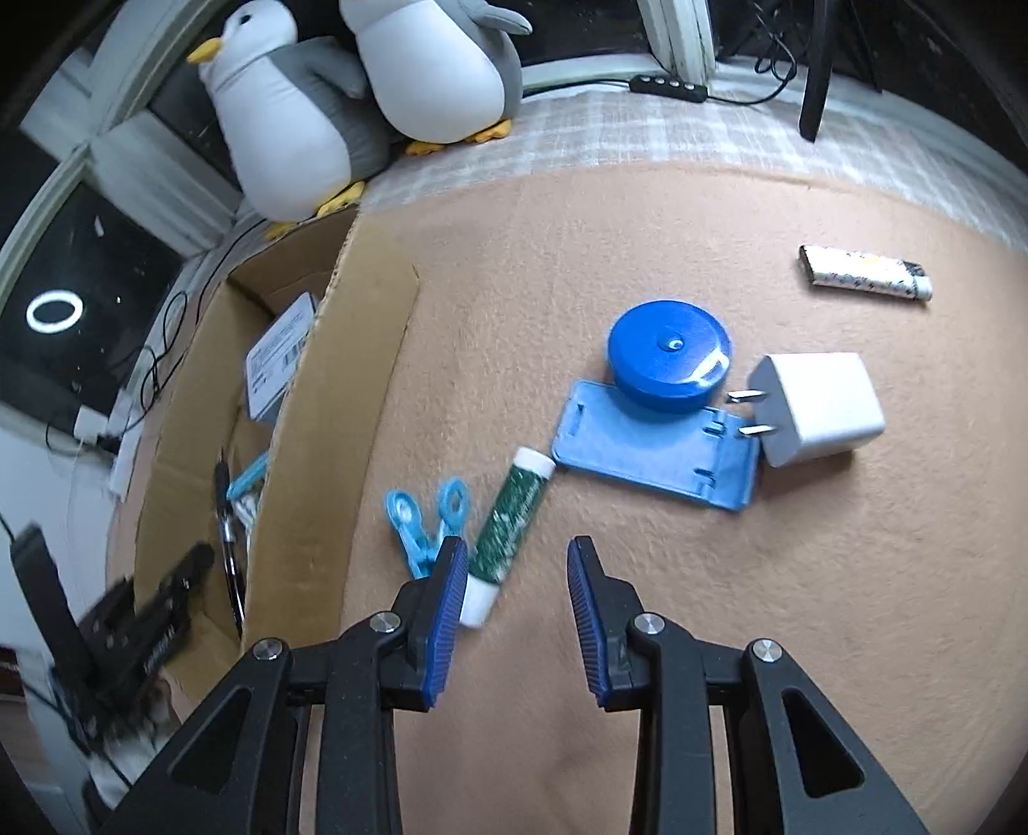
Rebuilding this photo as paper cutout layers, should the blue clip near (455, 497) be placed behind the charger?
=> yes
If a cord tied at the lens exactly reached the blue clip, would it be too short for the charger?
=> no
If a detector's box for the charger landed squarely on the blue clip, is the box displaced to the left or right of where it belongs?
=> left
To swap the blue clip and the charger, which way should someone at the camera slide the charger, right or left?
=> left
